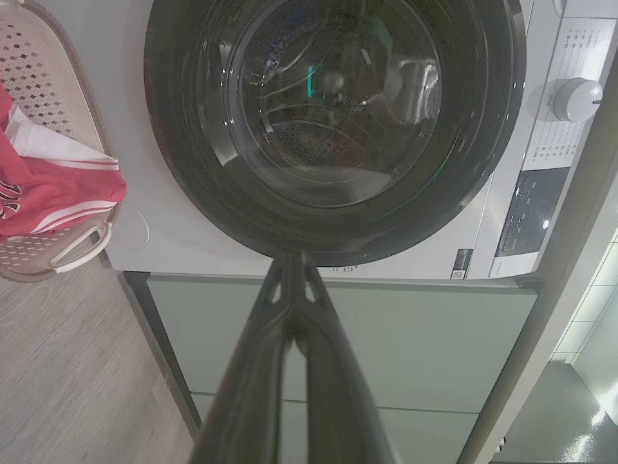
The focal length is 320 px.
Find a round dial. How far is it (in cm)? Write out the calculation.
Position in the image: (576, 100)
Edges: (572, 122), (581, 78)
Size in pixels = sqrt((581 - 572)**2 + (122 - 78)**2) = 45 px
Physical size ~ 5.7 cm
Depth = focal length * physical size / size in pixels = 320 * 5.7 / 45 = 40.5 cm
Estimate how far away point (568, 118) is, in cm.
42.9
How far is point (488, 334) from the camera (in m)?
0.669
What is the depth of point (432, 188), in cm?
47.5
